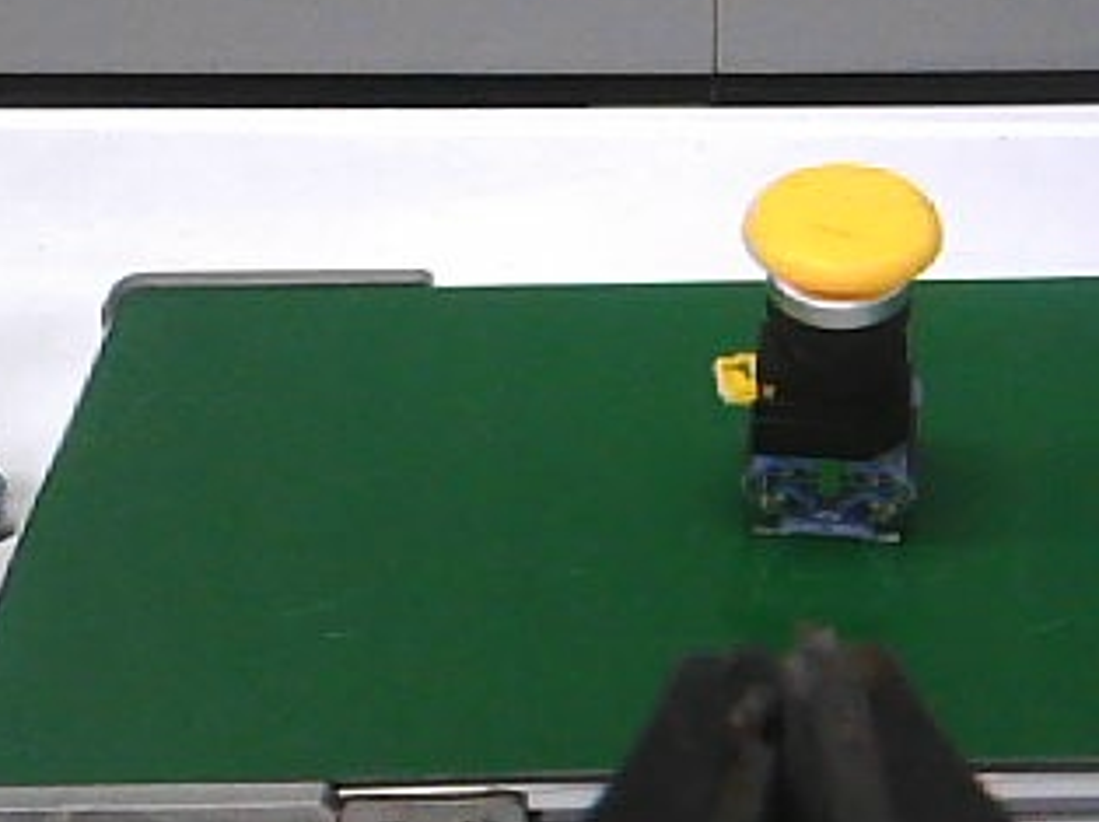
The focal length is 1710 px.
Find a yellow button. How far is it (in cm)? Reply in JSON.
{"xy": [841, 229], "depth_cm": 32.8}
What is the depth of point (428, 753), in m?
0.318
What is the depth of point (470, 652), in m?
0.337
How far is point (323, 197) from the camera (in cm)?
57.4
